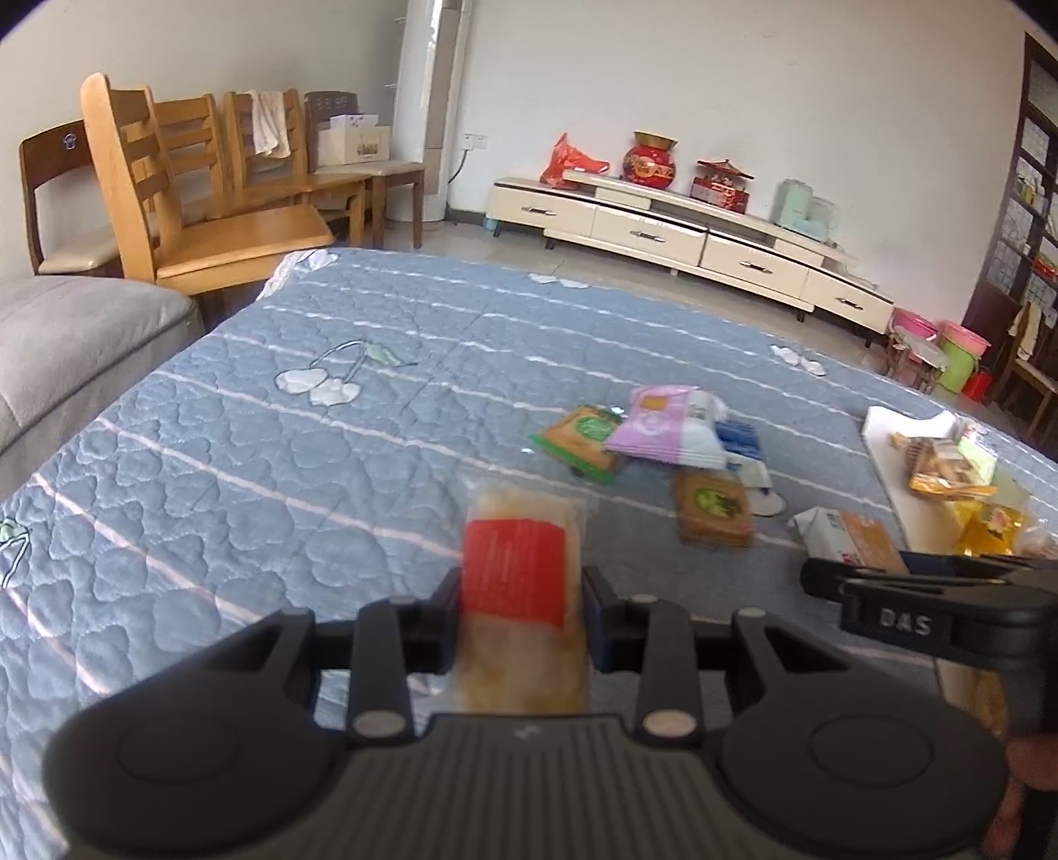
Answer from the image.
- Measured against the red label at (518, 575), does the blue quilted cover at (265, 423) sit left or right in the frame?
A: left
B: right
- A
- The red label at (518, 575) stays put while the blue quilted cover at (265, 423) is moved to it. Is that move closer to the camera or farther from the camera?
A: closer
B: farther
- A
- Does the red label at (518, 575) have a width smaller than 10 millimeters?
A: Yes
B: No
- B
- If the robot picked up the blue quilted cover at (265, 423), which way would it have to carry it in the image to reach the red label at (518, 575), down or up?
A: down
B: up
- A
